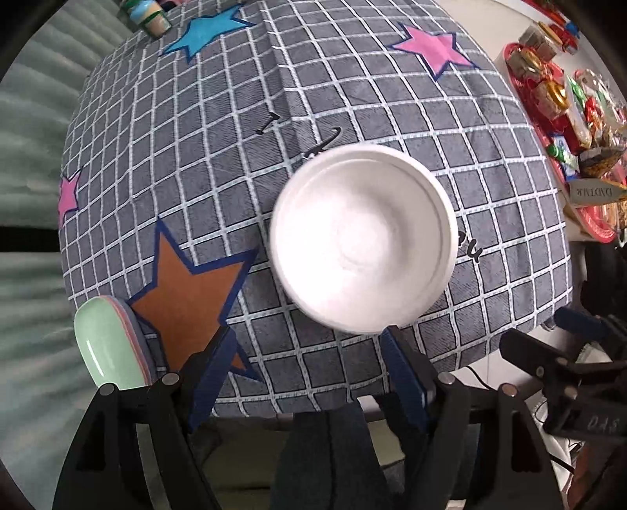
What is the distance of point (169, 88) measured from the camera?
23.5 centimetres

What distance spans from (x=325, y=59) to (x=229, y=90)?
0.125m

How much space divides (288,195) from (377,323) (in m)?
0.120

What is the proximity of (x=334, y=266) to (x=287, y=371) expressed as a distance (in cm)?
12.3

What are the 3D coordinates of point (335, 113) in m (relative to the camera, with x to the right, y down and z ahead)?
(0.023, -0.157, 0.214)

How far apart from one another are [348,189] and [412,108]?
0.135 metres

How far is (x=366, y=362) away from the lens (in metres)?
0.222

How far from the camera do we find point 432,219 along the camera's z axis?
0.575 feet

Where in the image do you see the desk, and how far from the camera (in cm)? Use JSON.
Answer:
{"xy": [392, 98], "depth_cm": 20.8}

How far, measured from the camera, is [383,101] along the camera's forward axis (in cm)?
20.8

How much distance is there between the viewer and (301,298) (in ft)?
0.594

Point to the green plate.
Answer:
[105,346]

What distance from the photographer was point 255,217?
233 millimetres

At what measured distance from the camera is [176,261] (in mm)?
243

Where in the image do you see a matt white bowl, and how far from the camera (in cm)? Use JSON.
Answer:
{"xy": [362, 239], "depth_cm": 20.0}

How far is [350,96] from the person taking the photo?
211 millimetres

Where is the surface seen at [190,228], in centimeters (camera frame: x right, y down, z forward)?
(-13.8, -4.0, 24.1)
